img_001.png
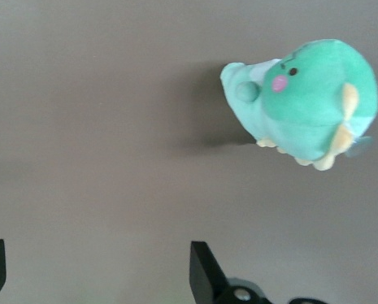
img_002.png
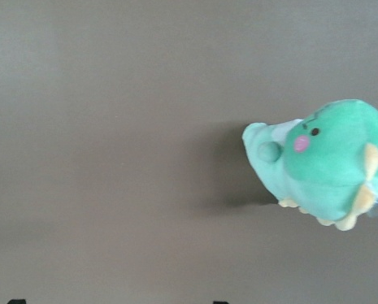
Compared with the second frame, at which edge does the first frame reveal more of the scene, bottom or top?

bottom

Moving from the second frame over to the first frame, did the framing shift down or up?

down

